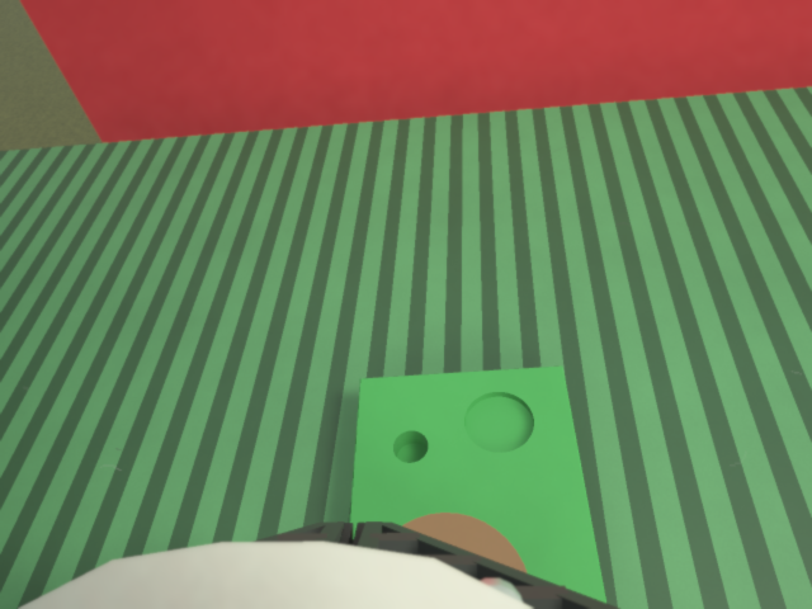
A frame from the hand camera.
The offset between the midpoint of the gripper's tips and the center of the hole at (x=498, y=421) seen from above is 8 centimetres.
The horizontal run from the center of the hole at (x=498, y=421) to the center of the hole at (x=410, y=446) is 3 centimetres.
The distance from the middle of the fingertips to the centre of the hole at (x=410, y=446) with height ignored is 6 centimetres.
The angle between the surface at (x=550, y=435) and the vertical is 90°.
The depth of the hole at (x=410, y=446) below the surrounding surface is 1 centimetre.
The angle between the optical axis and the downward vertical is 42°.
